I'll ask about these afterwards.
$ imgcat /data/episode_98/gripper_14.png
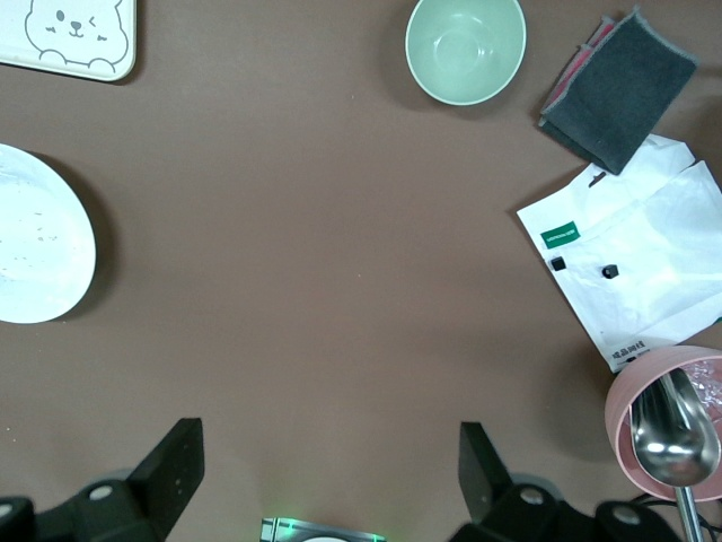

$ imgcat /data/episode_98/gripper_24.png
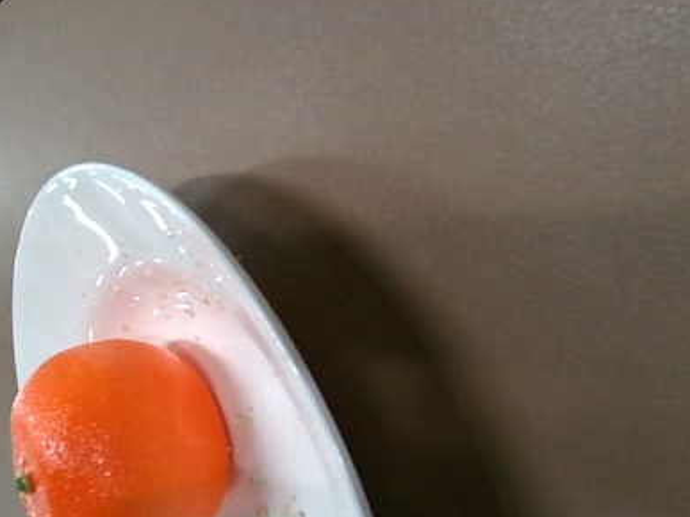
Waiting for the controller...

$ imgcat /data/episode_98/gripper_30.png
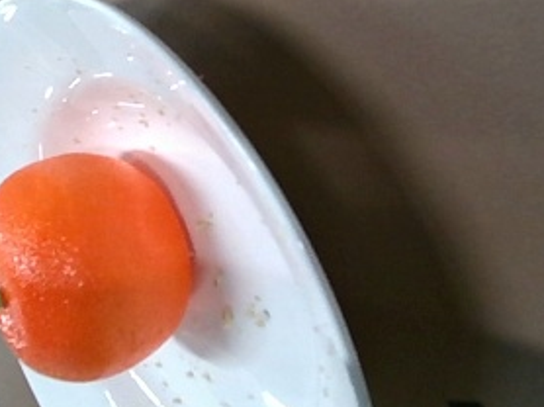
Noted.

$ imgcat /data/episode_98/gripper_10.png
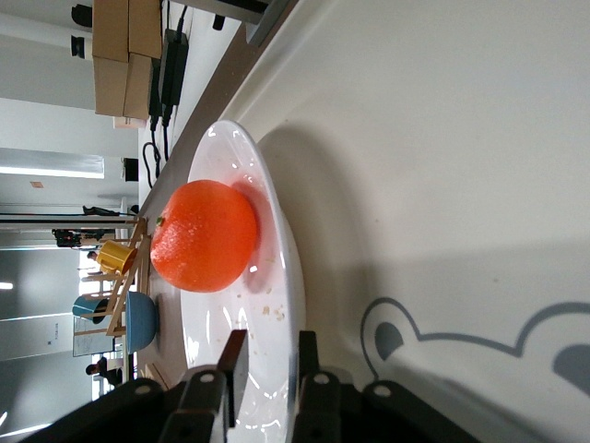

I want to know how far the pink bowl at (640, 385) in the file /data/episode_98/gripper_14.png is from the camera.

It's roughly 500 millimetres from the lens.

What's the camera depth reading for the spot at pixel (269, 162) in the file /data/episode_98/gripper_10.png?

The spot at pixel (269, 162) in the file /data/episode_98/gripper_10.png sits about 247 millimetres away.

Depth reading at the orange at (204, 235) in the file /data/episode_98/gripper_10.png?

The depth is 210 millimetres.

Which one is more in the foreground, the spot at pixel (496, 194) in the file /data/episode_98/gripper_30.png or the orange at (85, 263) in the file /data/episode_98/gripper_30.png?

I'd say the spot at pixel (496, 194) in the file /data/episode_98/gripper_30.png.

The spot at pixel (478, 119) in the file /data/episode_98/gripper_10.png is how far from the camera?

Somewhere near 111 millimetres.

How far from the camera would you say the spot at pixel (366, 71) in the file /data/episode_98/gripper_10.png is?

Close to 159 millimetres.

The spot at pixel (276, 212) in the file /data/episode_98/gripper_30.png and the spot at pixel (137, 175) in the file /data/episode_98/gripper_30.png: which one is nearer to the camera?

The spot at pixel (276, 212) in the file /data/episode_98/gripper_30.png sits closer.

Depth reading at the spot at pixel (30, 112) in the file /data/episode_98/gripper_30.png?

Looks like 276 millimetres.

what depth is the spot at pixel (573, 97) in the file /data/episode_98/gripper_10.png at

The spot at pixel (573, 97) in the file /data/episode_98/gripper_10.png sits about 89 millimetres away.

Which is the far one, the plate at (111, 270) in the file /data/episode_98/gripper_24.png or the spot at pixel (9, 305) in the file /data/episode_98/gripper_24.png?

It would be the spot at pixel (9, 305) in the file /data/episode_98/gripper_24.png.

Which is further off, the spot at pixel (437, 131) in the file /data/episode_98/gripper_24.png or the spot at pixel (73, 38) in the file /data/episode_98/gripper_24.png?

The spot at pixel (73, 38) in the file /data/episode_98/gripper_24.png sits farther back.

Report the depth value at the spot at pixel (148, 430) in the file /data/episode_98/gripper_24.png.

The depth is 196 millimetres.

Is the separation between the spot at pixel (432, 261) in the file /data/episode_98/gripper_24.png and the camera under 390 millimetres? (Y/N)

Y.

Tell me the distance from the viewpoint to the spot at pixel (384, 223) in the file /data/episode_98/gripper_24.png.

Depth: 166 millimetres.

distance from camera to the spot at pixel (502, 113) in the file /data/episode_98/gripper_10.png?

That's 104 millimetres.

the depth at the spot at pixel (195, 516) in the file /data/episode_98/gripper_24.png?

The camera is 205 millimetres from the spot at pixel (195, 516) in the file /data/episode_98/gripper_24.png.

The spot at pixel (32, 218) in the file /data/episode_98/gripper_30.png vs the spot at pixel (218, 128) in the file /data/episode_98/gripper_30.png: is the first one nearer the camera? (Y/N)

N.

